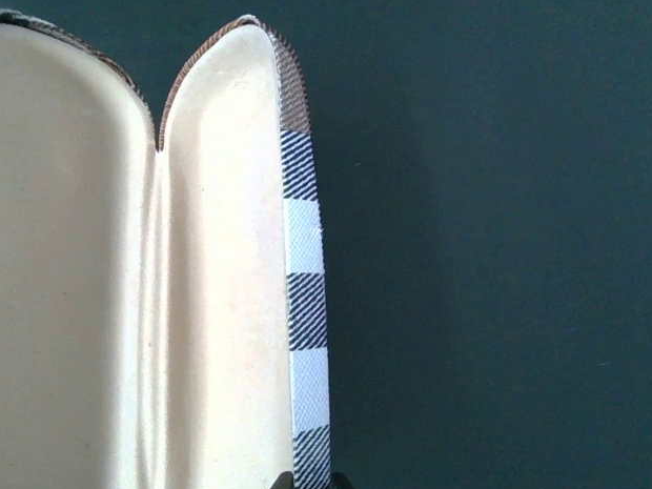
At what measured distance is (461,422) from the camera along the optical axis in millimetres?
200

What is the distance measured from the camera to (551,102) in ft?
0.732

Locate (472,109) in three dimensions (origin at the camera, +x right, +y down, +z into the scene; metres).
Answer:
(0.068, -0.062, 0.213)

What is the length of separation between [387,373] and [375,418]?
19 millimetres

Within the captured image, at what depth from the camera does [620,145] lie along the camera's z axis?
0.230 metres

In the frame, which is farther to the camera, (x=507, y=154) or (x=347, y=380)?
(x=507, y=154)

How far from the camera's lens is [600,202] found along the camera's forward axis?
8.87 inches

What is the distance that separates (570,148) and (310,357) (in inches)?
7.11

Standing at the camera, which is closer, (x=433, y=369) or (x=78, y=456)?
(x=78, y=456)

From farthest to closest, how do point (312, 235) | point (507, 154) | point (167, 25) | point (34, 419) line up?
point (507, 154)
point (167, 25)
point (34, 419)
point (312, 235)

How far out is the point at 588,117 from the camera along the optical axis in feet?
0.746

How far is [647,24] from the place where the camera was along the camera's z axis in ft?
0.787

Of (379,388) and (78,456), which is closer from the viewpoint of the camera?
(78,456)

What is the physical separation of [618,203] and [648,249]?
0.090ft

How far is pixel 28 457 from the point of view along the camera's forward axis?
15.8 cm

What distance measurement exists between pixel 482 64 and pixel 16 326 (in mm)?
226

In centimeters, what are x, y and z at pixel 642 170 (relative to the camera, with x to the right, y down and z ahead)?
(15.7, -3.7, 23.2)

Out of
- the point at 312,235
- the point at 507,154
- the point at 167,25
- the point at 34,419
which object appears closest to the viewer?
the point at 312,235

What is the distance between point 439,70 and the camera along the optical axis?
0.211 m

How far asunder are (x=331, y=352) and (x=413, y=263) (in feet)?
0.172

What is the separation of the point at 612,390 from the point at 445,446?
0.288 ft

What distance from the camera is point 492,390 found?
0.205 meters

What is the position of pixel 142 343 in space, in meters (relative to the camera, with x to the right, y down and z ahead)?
(-0.069, 0.037, 0.168)
